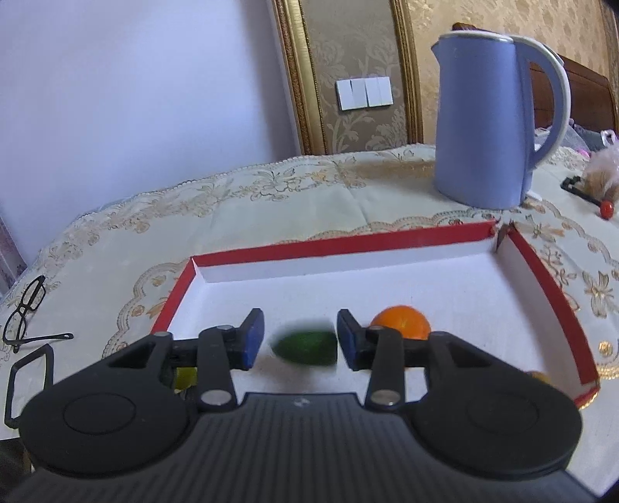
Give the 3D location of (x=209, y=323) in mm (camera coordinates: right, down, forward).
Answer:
(-82, 71, 243)

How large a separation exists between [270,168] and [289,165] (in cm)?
3.8

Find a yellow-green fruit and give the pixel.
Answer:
[186, 377]

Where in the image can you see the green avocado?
[308,347]

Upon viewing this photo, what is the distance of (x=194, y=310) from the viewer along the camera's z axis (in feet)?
0.845

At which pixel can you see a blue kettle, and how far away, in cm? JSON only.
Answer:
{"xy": [488, 124], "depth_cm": 27.1}

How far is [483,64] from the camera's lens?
235 mm

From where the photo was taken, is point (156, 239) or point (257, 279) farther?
point (156, 239)

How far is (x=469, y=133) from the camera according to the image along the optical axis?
29.5cm

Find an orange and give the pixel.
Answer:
[402, 327]

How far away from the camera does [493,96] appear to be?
0.820ft

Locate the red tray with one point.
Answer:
(549,286)

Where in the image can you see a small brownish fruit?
(540, 377)

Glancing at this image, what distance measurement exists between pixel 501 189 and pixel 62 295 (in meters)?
0.638

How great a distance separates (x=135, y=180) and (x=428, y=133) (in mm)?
992

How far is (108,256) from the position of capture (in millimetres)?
386

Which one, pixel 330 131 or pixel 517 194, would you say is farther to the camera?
pixel 330 131

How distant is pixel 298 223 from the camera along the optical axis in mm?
365

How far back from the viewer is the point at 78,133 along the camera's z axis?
0.672 meters

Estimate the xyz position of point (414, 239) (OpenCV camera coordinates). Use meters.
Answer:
(0.104, -0.005, 0.252)

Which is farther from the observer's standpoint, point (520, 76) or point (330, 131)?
point (330, 131)

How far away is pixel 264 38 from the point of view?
0.689 m

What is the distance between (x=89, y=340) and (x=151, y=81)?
762 millimetres
